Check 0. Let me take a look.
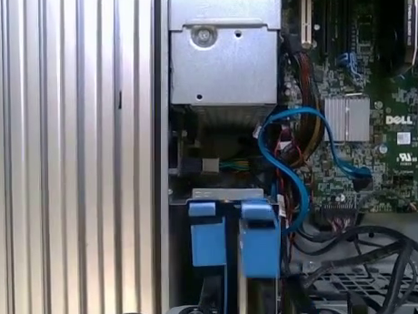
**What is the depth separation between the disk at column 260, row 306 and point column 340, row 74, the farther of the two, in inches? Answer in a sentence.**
I'd say 6.3 inches.

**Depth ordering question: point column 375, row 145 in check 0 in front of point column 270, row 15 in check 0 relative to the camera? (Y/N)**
N.

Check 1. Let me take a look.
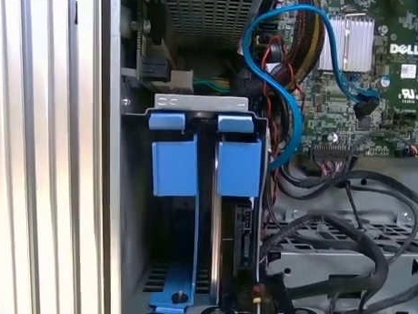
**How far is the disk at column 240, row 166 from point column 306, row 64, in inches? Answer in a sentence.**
I get 4.5 inches.

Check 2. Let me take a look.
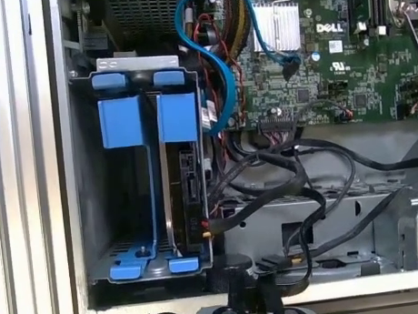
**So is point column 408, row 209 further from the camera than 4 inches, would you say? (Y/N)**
Y.

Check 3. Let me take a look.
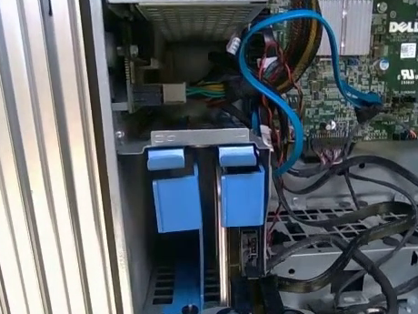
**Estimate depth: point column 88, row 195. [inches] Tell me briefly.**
Looks like 12.6 inches.

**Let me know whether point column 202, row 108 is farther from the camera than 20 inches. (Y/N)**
N.

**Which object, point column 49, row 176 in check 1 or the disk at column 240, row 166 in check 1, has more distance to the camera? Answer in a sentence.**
It's point column 49, row 176 in check 1.

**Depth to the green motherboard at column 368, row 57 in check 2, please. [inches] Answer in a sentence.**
Its depth is about 14.0 inches.

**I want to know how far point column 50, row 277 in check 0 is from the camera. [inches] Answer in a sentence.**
The depth is 14.7 inches.

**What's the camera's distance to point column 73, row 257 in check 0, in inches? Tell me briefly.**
Somewhere near 14.7 inches.

